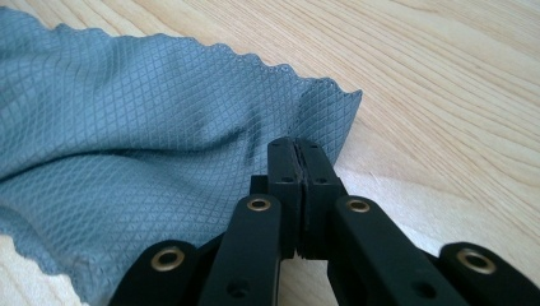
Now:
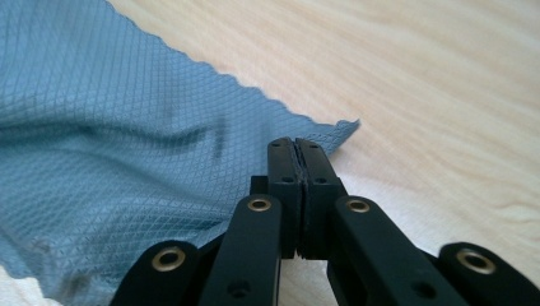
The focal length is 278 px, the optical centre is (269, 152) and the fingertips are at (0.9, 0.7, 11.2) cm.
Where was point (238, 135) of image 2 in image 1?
[272, 129]
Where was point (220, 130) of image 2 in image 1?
[254, 128]
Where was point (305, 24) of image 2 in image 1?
[343, 15]
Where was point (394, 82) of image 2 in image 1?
[440, 80]
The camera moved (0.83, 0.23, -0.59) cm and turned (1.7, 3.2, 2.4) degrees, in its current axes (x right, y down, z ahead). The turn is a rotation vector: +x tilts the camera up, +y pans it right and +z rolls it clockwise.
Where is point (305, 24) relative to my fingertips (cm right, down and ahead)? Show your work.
Same point in image 1: (343, 15)
Lens distortion: small
Without the rotation = (343, 15) rotated by (-1.7, -3.2, -2.4) degrees = (320, 24)
Disparity in x = 320 - 305 = 15 px
Pixels from centre = 320 - 269 = 51 px
Depth = (focal length * move right - pixels from centre * move ahead) / disparity = (278 * 0.83 - 51 * (-0.59)) / 15 = (230.74 - (-30.09)) / 15 = 260.83 / 15 = 17.4 cm
Right of the camera = (x - centre x) * depth / focal length = (305 - 269) * 17.4 / 278 = 2.3 cm
Down from the camera = (y - centre y) * depth / focal length = (24 - 152) * 17.4 / 278 = -8.0 cm
From the fingertips = (right, down, depth) - fingertips = (2.3, -8.0, 17.4) - (0.9, 0.7, 11.2) = (1.4, -8.7, 6.2) cm
Would the fingertips close on that exact spot? no
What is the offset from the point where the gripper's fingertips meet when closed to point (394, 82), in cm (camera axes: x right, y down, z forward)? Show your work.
Same point in image 1: (440, 80)
Lens distortion: small
Without the rotation = (440, 80) rotated by (-1.7, -3.2, -2.4) degrees = (415, 84)
Disparity in x = 415 - 394 = 21 px
Pixels from centre = 415 - 269 = 146 px
Depth = (focal length * move right - pixels from centre * move ahead) / disparity = (278 * 0.83 - 146 * (-0.59)) / 21 = (230.74 - (-86.14)) / 21 = 316.88 / 21 = 15.1 cm
Right of the camera = (x - centre x) * depth / focal length = (394 - 269) * 15.1 / 278 = 6.8 cm
Down from the camera = (y - centre y) * depth / focal length = (82 - 152) * 15.1 / 278 = -3.8 cm
From the fingertips = (right, down, depth) - fingertips = (6.8, -3.8, 15.1) - (0.9, 0.7, 11.2) = (5.9, -4.5, 3.9) cm
Would the fingertips close on that exact spot? no
